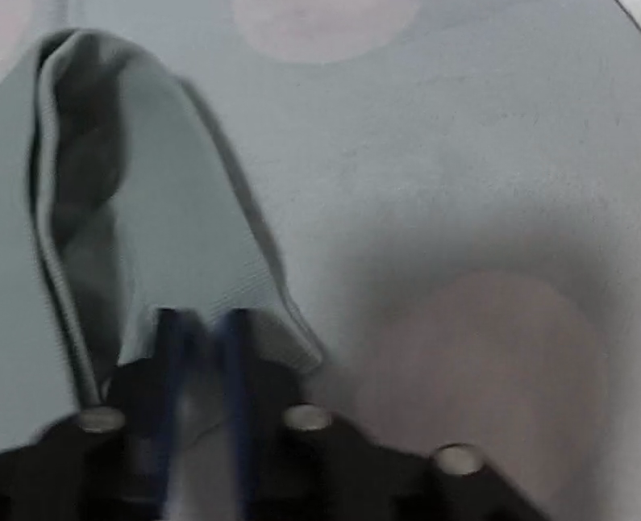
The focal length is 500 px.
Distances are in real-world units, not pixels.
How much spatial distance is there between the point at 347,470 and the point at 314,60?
5.42 inches

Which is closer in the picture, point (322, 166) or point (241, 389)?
point (241, 389)

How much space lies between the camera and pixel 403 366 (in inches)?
5.36

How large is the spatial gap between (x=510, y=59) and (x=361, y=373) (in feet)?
0.380

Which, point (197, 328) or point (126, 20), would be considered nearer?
point (197, 328)

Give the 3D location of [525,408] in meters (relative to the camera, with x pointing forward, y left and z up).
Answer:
(0.129, -0.059, -0.042)

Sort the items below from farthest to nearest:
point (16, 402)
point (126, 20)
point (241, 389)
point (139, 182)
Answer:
point (126, 20) → point (139, 182) → point (16, 402) → point (241, 389)

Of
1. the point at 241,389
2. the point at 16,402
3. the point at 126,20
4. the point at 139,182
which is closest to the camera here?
the point at 241,389

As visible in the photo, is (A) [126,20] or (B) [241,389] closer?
(B) [241,389]

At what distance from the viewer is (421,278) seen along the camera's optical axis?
142mm

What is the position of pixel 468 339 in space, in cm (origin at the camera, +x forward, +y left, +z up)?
(13.6, -4.3, -2.3)

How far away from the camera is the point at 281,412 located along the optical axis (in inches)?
3.52

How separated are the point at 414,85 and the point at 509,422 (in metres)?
0.109

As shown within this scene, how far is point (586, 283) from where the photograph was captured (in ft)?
0.443

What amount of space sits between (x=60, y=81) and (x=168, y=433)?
11.6cm

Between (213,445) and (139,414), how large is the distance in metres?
0.056

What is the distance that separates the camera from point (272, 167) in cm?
15.6

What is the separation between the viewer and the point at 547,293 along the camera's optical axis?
0.447 feet

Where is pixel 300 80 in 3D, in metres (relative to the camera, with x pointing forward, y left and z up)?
(0.164, 0.006, 0.062)

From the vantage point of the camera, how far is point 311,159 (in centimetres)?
15.6

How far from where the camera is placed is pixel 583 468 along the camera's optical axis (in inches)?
4.78

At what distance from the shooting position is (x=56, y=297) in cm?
12.4

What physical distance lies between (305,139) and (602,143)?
103 millimetres
